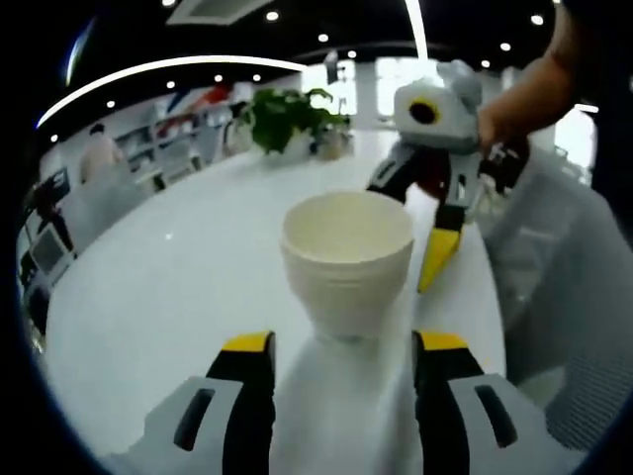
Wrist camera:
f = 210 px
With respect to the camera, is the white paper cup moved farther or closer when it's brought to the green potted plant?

farther

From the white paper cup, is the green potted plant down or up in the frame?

up

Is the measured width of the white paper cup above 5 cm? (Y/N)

Y

